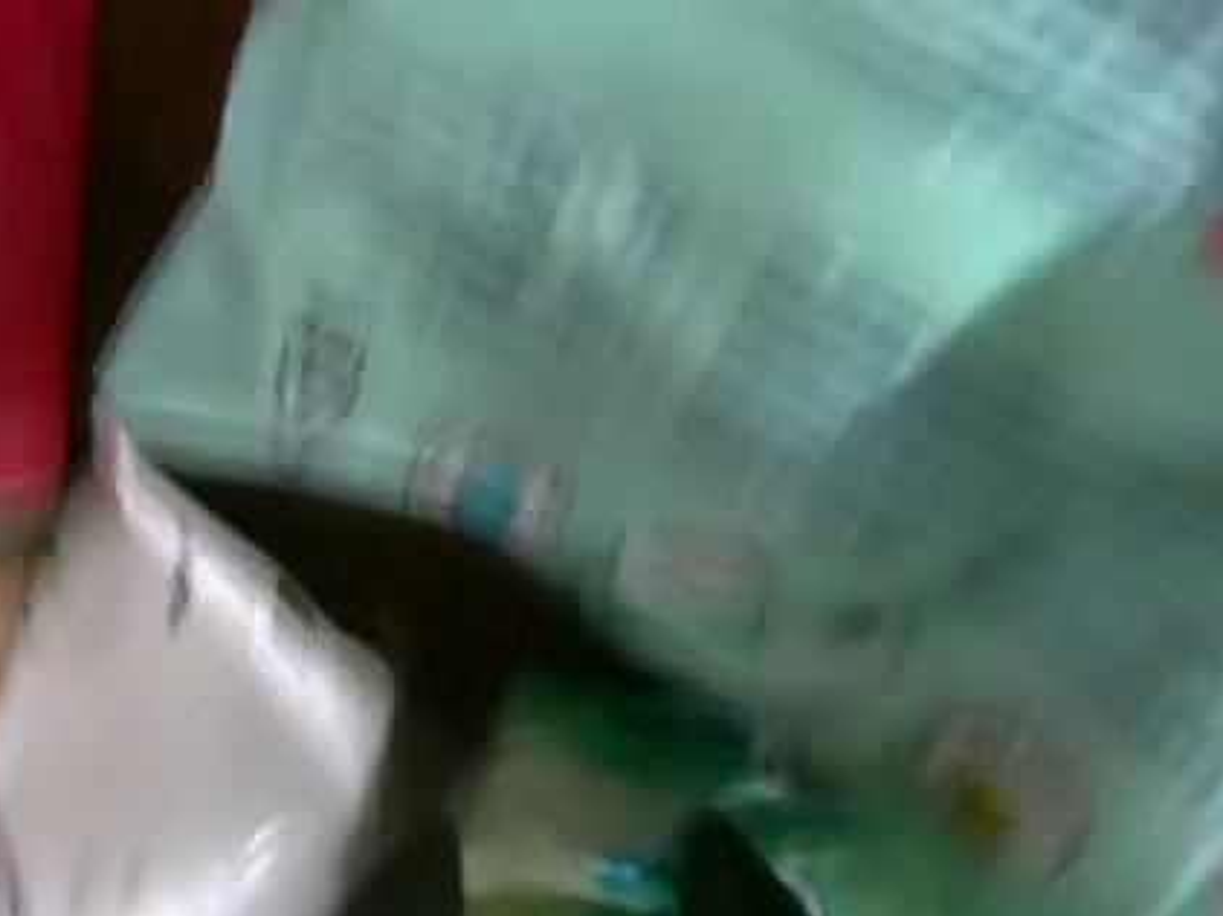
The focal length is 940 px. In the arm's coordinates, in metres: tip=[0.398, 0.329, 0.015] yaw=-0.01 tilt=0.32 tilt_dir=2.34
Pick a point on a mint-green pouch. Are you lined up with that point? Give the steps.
Mint-green pouch: pixel (815, 346)
Going straight down, the gripper lands at: (569, 863)
Error right in the picture ≈ 0.021 m
Error up in the picture ≈ 0.051 m
Picture right, in the arm's axes = (cos(yaw), sin(yaw)) = (cos(-0.01), sin(-0.01)) = (1.000, -0.010)
Picture up, in the arm's axes = (-sin(yaw), cos(yaw)) = (0.010, 1.000)
Move = error right · picture right + error up · picture up = 0.021 · (1.000, -0.010) + 0.051 · (0.010, 1.000) = (0.022, 0.051) m
New position = tip + move = (0.398, 0.329) + (0.022, 0.051) = (0.420, 0.380) m
Length of the move = √(0.022² + 0.051²) = 0.056 m
Lined up (within 0.02 m)? 0.056 ≥ 0.02, so no
